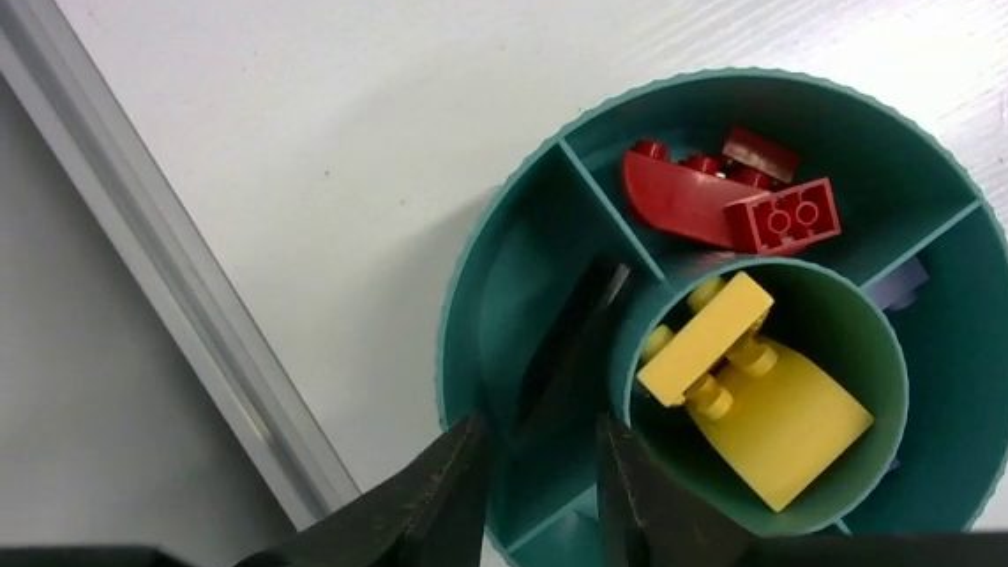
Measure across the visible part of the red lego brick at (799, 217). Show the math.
Physical span ≈ 2.8 cm
Opposite edges: (734, 235), (836, 208)
Apparent span = √((836 - 734)² + (235 - 208)²) = 106 px
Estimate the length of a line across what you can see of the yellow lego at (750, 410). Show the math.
Physical span ≈ 2.9 cm
Opposite edges: (713, 444), (808, 360)
Apparent span = √((808 - 713)² + (444 - 360)²) = 127 px
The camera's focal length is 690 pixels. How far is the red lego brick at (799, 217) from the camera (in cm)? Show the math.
Depth = focal length · physical span / apparent span = 690 · 2.8 / 106 = 18.2 cm
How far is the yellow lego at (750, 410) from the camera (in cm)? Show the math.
Depth = focal length · physical span / apparent span = 690 · 2.9 / 127 = 15.8 cm
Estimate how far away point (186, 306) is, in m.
0.271
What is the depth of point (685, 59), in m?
0.247
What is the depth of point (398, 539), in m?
0.082
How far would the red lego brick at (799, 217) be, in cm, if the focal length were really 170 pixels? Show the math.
Depth = focal length · physical span / apparent span = 170 · 2.8 / 106 = 4.5 cm
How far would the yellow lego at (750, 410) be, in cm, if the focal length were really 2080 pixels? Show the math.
Depth = focal length · physical span / apparent span = 2080 · 2.9 / 127 = 47.5 cm
